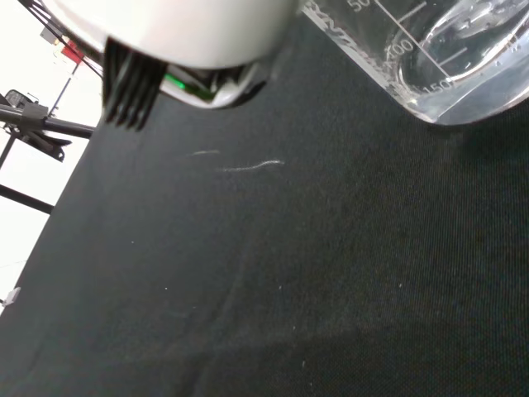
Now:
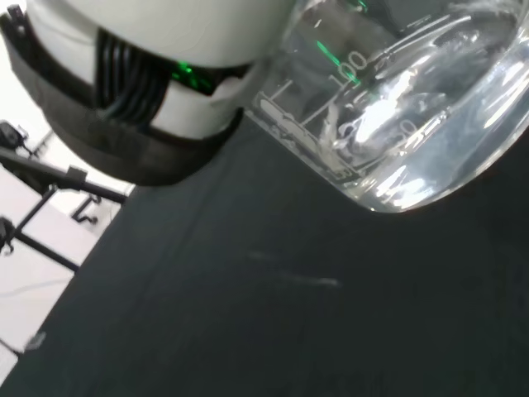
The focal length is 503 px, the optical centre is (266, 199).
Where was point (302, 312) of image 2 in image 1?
[241, 205]
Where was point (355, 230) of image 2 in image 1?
[301, 89]
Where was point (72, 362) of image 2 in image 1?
[36, 312]
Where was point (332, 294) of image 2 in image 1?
[274, 175]
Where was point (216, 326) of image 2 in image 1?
[158, 244]
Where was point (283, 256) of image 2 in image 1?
[225, 146]
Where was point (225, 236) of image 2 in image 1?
[172, 142]
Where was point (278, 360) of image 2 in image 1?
[214, 269]
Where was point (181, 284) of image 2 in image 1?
[130, 206]
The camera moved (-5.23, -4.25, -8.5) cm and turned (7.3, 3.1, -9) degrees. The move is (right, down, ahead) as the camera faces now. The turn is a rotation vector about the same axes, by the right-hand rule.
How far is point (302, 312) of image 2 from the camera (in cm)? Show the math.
In image 1: (241, 205)
Lens distortion: small
Corrected for the turn = (241, 205) rotated by (-7.3, -3.1, 9) degrees = (208, 263)
Disparity in x = 208 - 302 = -94 px
Pixels from centre = 208 - 266 = -58 px
Depth = (focal length * move right - pixels from centre * move ahead) / disparity = (503 * (-5.23) - (-58) * (-8.5)) / (-94) = (-2630.69 - 493) / (-94) = -3123.69 / (-94) = 33.2 cm
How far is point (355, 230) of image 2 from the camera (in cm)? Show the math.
In image 1: (301, 89)
Lens distortion: small
Corrected for the turn = (301, 89) rotated by (-7.3, -3.1, 9) degrees = (285, 159)
Disparity in y = 159 - 230 = -71 px
Pixels from centre = 159 - 199 = -40 px
Depth = (focal length * move down - pixels from centre * move ahead) / disparity = (503 * (-4.25) - (-40) * (-8.5)) / (-71) = (-2137.75 - 340) / (-71) = -2477.75 / (-71) = 34.9 cm
